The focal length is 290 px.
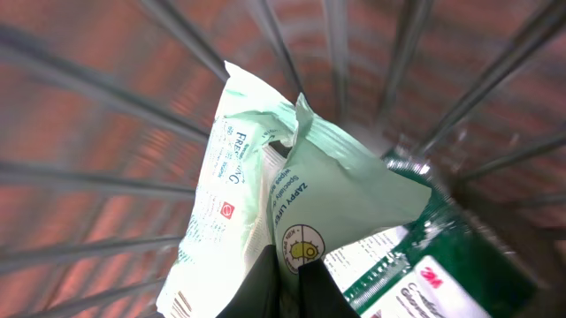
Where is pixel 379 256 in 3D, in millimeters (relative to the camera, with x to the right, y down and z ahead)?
(76, 78, 229)

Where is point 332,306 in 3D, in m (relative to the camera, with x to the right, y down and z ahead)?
(0.009, 0.030, 0.057)

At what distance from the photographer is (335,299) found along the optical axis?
0.197 feet

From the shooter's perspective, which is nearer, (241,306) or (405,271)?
(241,306)

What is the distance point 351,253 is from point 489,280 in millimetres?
101

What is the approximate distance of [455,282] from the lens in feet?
0.70

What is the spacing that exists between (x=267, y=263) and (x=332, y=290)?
0.068 ft

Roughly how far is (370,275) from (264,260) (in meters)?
0.18

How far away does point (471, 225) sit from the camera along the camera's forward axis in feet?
0.72

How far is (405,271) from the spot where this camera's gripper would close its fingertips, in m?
0.17

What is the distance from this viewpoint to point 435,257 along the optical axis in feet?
0.72

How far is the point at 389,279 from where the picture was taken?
22.4cm

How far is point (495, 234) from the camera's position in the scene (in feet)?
0.70

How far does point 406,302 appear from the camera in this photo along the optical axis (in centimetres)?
21.7

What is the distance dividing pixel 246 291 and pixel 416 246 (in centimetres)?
20.0

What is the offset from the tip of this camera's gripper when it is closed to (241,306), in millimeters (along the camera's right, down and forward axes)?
(-8, -4, -38)

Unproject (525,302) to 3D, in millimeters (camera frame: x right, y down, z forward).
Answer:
(173, 103, 204)

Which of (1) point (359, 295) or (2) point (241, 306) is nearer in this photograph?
(2) point (241, 306)

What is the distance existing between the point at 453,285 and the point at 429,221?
0.05 meters

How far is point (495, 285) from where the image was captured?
0.688 ft

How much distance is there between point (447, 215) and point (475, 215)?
2.0 centimetres

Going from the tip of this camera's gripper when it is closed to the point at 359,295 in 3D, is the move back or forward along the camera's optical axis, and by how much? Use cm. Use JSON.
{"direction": "forward", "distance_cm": 13.1}

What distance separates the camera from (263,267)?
7.6cm
